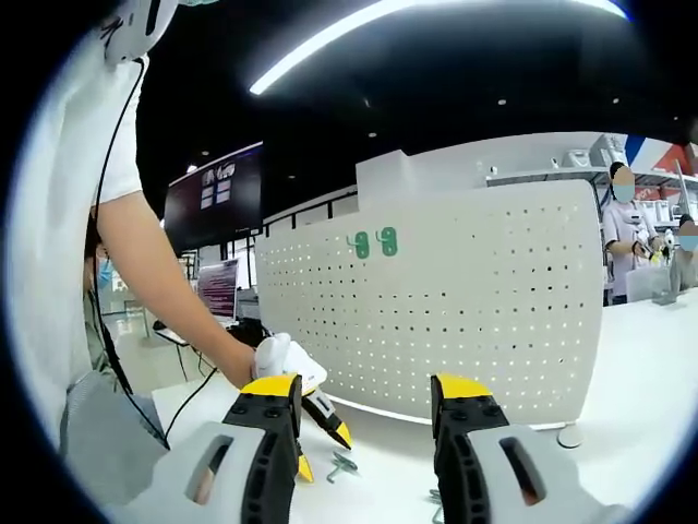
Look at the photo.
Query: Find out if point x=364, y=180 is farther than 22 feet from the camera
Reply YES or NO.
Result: NO
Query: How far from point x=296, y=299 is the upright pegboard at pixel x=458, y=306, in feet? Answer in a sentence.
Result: The distance of the upright pegboard at pixel x=458, y=306 from point x=296, y=299 is about 1.1 feet.
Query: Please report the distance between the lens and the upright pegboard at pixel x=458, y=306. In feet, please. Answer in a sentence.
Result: The upright pegboard at pixel x=458, y=306 lies at roughly 1.0 feet from the camera.
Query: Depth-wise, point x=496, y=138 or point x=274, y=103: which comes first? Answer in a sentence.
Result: Between point x=496, y=138 and point x=274, y=103, the one more in the foreground is point x=274, y=103.
